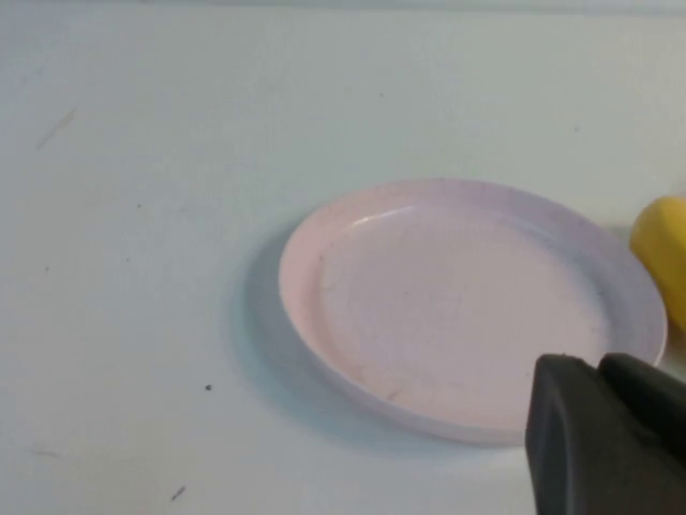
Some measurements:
estimated depth of the pink plate at (301,291): 32.9 cm
estimated depth of point (474,50): 61.2 cm
estimated depth of point (586,182): 42.8 cm
estimated depth of point (227,142): 47.2 cm
estimated depth of point (151,297): 33.8 cm
estimated depth of point (539,296): 33.8 cm
